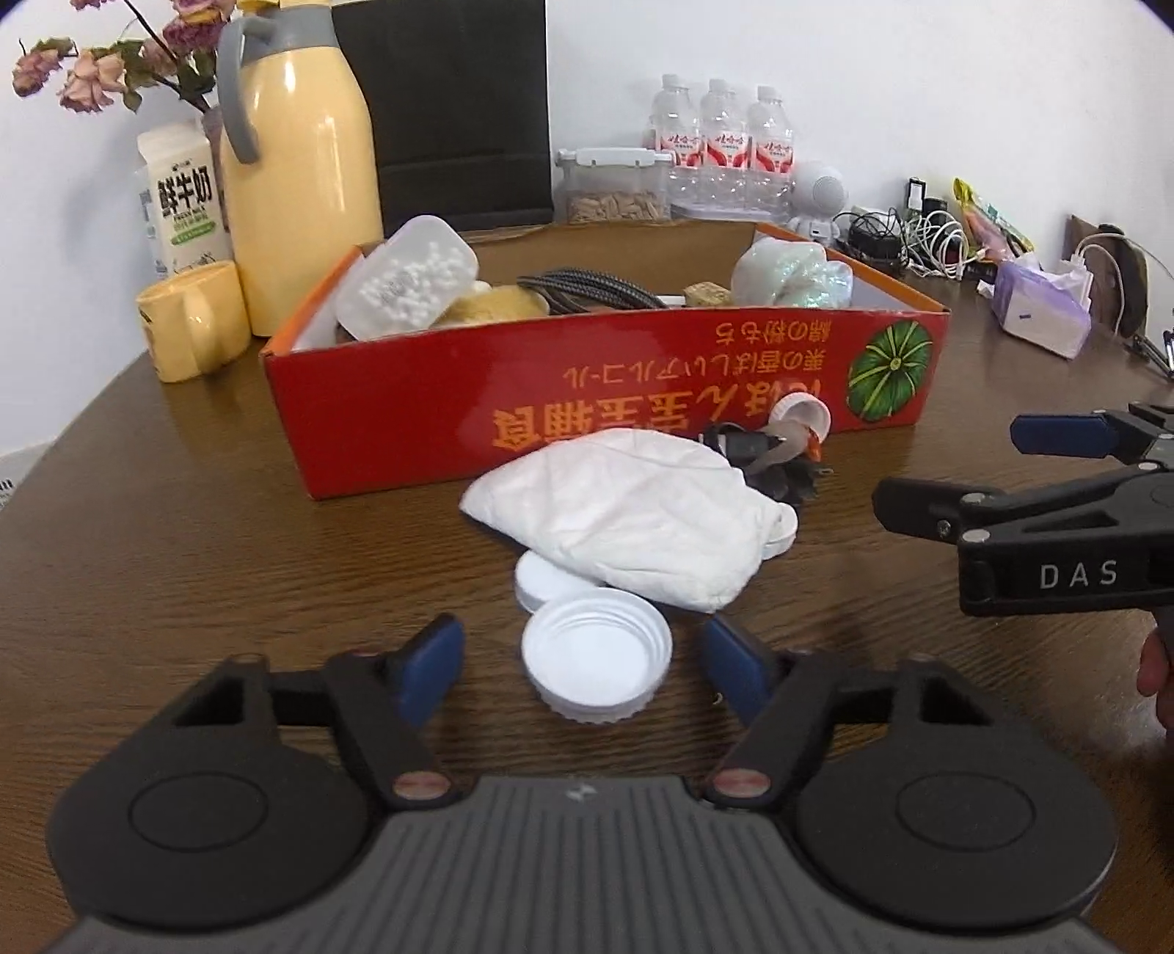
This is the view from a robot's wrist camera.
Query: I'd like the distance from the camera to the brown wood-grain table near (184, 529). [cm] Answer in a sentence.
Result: The camera sees the brown wood-grain table near (184, 529) at a depth of 21.0 cm.
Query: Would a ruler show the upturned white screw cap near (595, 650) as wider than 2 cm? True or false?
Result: true
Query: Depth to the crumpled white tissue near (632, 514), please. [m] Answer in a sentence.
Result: The crumpled white tissue near (632, 514) lies at roughly 0.184 m from the camera.
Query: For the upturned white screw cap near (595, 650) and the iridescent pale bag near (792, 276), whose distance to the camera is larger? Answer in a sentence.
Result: Looking at the upturned white screw cap near (595, 650) and the iridescent pale bag near (792, 276), the one further back is the iridescent pale bag.
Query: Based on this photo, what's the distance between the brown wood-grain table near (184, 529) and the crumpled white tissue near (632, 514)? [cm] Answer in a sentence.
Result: The distance of the brown wood-grain table near (184, 529) from the crumpled white tissue near (632, 514) is about 20.8 cm.
